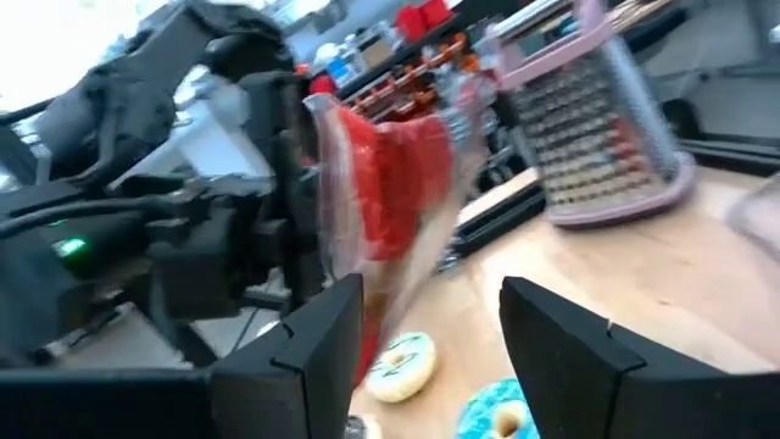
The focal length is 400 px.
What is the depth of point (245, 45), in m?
0.434
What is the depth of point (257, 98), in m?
0.199
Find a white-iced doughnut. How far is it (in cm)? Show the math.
Position in the image: (402, 370)
Endpoints: (378, 399), (428, 338)
Apparent span = sqrt((428 - 378)^2 + (399 - 338)^2) = 79 px
Physical span: about 8.0 cm
Distance = focal length * physical span / apparent span = 400 * 8.0 / 79 = 40.5 cm
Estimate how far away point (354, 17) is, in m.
3.328
